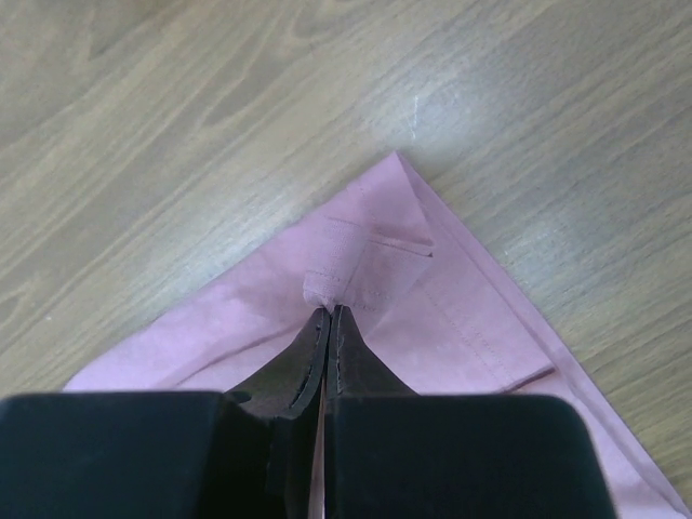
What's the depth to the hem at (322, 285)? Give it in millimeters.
196 millimeters
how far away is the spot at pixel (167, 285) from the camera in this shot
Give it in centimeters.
21.8 centimeters
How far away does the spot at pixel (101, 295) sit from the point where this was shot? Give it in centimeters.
22.4 centimeters
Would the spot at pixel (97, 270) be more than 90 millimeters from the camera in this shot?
Yes
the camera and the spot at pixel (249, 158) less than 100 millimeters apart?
No
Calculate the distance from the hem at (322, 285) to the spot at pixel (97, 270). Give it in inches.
4.8 inches
